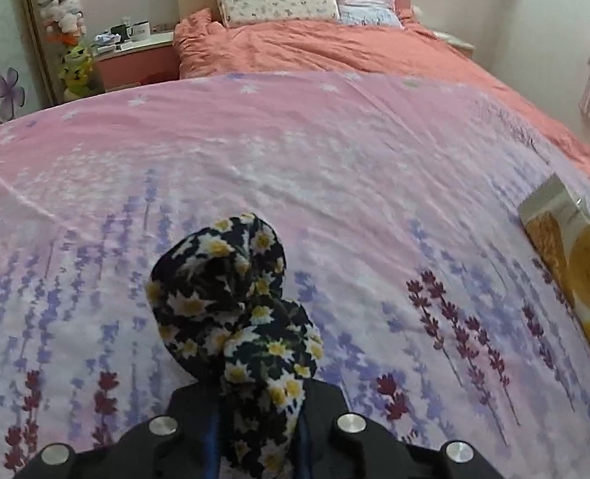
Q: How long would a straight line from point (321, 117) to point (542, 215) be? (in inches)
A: 7.4 inches
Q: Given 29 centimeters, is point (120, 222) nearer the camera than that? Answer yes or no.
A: yes
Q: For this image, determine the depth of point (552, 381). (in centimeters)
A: 13.1 centimeters
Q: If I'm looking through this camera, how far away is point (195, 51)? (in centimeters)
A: 129.5 centimeters
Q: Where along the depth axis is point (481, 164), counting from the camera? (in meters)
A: 0.260 meters
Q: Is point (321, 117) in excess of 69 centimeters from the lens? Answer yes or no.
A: no
